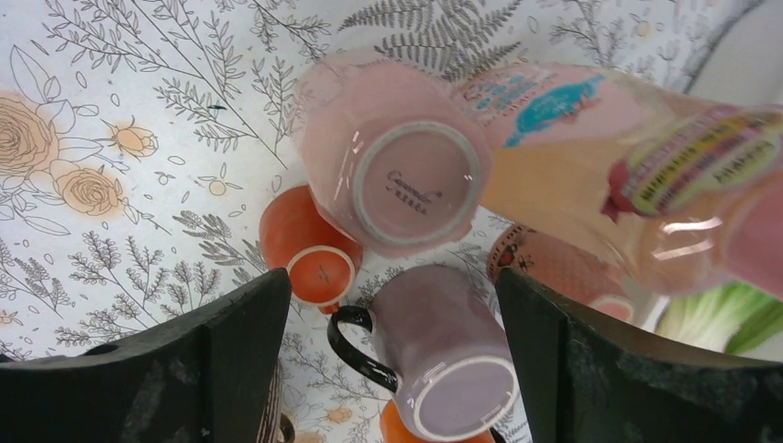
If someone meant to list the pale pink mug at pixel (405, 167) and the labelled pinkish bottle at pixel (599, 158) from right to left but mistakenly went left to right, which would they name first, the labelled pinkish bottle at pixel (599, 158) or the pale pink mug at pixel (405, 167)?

The pale pink mug.

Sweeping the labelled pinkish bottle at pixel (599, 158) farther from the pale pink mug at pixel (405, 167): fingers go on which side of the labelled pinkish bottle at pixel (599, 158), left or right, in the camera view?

Left.

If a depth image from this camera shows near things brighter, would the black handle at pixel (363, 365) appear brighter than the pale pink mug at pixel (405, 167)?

No.

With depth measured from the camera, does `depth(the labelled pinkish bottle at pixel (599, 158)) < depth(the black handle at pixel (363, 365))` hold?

Yes.

